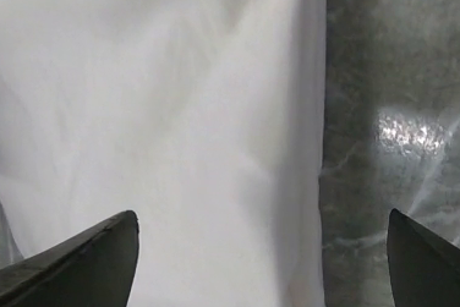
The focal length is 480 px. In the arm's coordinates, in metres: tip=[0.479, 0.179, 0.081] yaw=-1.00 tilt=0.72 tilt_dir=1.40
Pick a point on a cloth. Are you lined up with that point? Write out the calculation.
Cloth: pixel (127, 39)
Where the gripper would land if lowered vertically: (300, 193)
Gap right in the image ≈ -0.077 m
Gap up in the image ≈ 0.046 m
Image right, in the arm's axes = (cos(yaw), sin(yaw)) = (cos(-1.00), sin(-1.00)) = (0.540, -0.841)
Image up, in the arm's axes = (-sin(yaw), cos(yaw)) = (0.841, 0.540)
Move = gap right * image right + gap up * image up = -0.077 * (0.540, -0.841) + 0.046 * (0.841, 0.540) = (-0.003, 0.090) m
Goal = tip + move = (0.479, 0.179) + (-0.003, 0.090) = (0.476, 0.269) m
Length of the move = sqrt((-0.003)^2 + 0.090^2) = 0.090 m
Lined up (within 0.02 m)? 0.090 >= 0.02, so no
